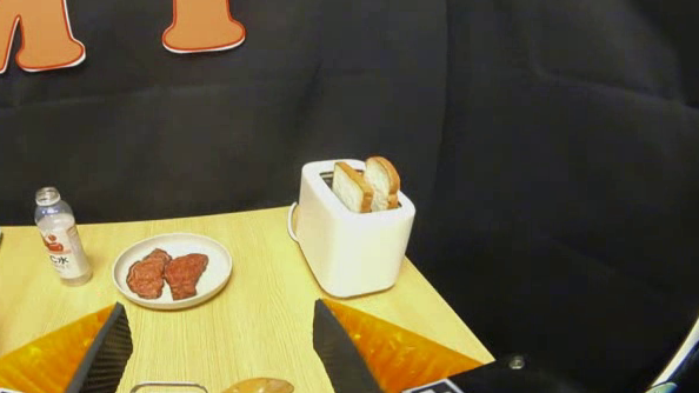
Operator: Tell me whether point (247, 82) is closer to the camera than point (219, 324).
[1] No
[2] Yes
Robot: 1
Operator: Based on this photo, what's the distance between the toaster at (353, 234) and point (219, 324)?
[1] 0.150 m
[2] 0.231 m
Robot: 2
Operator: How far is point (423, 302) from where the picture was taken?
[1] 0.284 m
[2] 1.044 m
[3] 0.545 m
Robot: 3
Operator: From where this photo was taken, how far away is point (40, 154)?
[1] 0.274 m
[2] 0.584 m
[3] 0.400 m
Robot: 2
